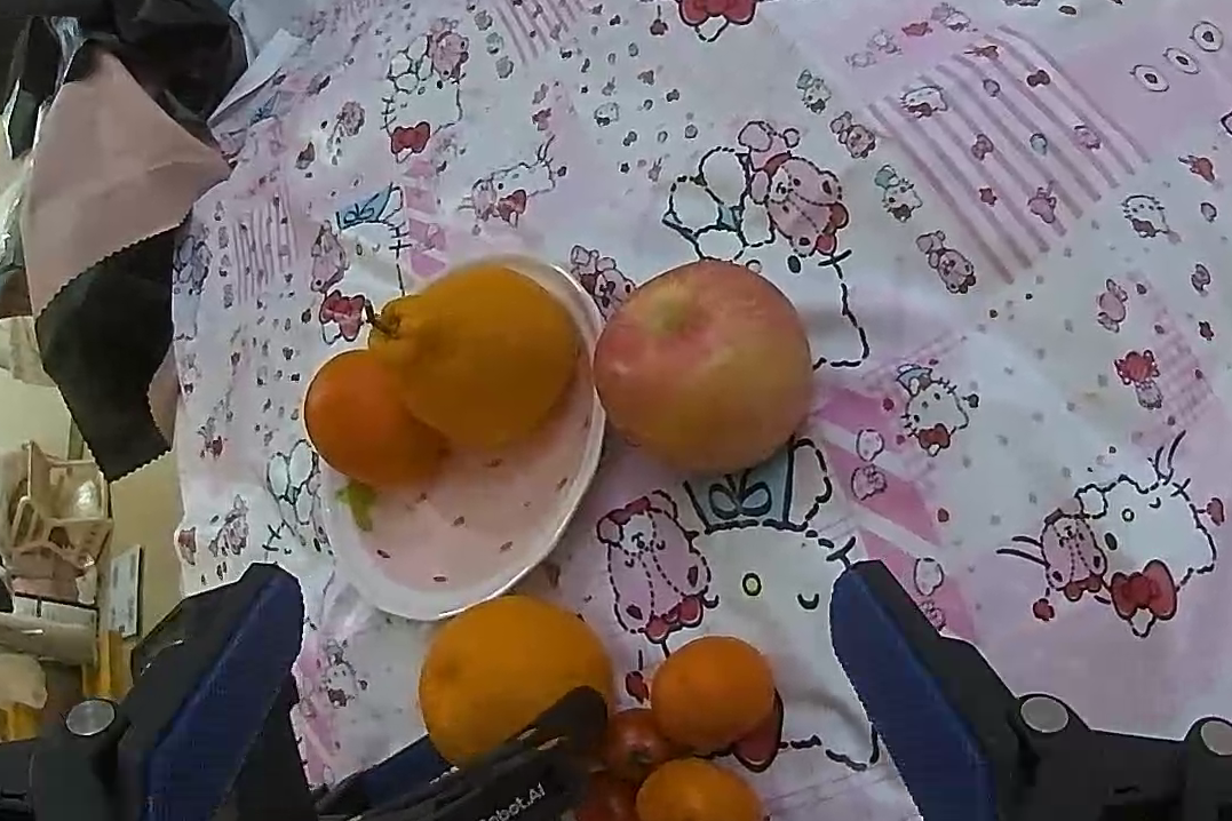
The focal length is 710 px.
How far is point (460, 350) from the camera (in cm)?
29.7
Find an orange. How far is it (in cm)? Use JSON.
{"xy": [501, 661], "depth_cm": 25.2}
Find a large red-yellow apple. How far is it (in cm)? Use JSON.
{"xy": [705, 356], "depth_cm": 24.0}
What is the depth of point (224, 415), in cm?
53.8
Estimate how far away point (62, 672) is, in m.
1.311
